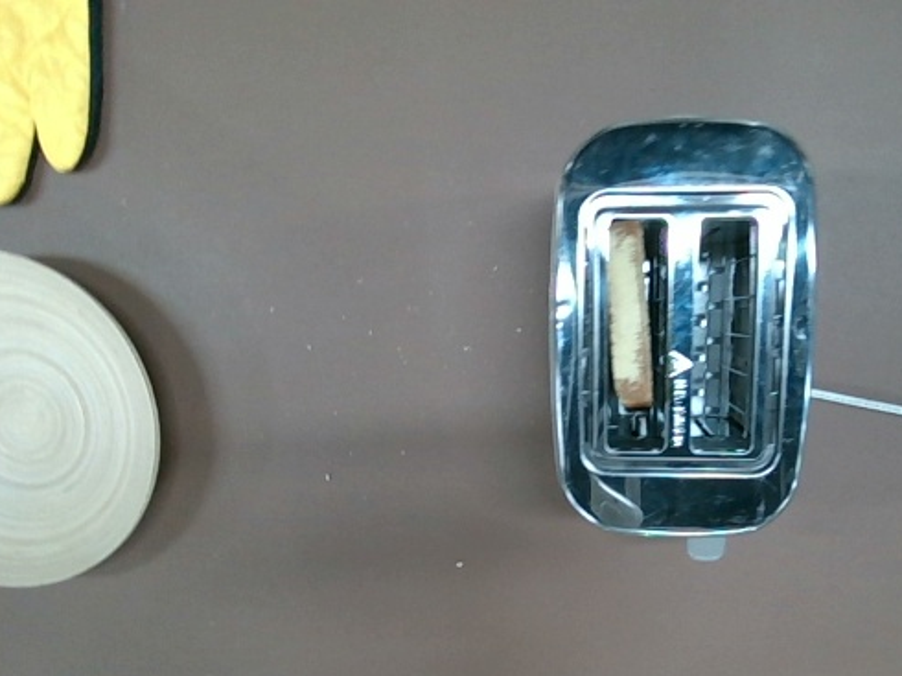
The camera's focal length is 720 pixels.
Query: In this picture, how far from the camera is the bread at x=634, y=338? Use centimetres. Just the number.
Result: 39.8
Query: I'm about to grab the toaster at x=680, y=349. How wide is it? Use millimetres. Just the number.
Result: 154
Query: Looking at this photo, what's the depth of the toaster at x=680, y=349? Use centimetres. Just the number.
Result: 42.6
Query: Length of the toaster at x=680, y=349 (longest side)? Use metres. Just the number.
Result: 0.244
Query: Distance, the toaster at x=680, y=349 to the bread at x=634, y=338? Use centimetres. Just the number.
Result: 4.2
